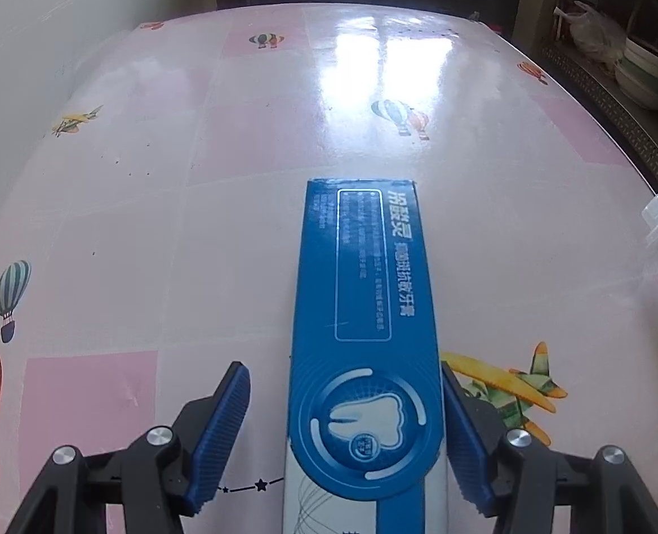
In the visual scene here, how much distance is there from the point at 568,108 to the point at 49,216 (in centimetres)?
46.0

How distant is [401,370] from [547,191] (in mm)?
171

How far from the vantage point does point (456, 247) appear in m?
0.167

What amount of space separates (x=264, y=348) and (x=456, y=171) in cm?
15.2

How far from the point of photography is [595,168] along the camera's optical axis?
8.12 inches

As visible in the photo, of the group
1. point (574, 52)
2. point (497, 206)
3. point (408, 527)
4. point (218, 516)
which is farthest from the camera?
point (574, 52)

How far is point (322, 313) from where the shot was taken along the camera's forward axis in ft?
0.360

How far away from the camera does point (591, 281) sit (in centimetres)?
15.3

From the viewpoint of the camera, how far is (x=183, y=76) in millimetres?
288

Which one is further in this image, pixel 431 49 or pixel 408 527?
pixel 431 49

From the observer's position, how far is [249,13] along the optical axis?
40.2 centimetres

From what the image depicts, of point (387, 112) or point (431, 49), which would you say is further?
point (431, 49)

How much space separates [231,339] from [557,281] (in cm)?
16.4

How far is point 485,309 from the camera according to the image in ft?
0.485

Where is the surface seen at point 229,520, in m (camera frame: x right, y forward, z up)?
(-0.039, 0.102, -0.096)

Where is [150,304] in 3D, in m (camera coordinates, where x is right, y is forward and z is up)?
(-0.088, 0.155, -0.018)

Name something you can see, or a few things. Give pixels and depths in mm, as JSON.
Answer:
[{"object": "table", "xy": [278, 143], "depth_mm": 216}]

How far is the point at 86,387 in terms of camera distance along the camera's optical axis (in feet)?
0.427
